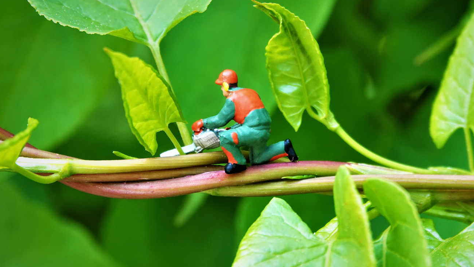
Compute the depth of the curled leaf @ (x=296, y=69) in camera coordinates. Use centimetres. Round it. -> roughly 8 centimetres
the depth at the leaf stalk @ (x=379, y=157)? Use centimetres. Round it. -> roughly 8 centimetres
distance camera the miniature figure @ (x=243, y=127)
Use centimetres. Round it. -> roughly 8 centimetres
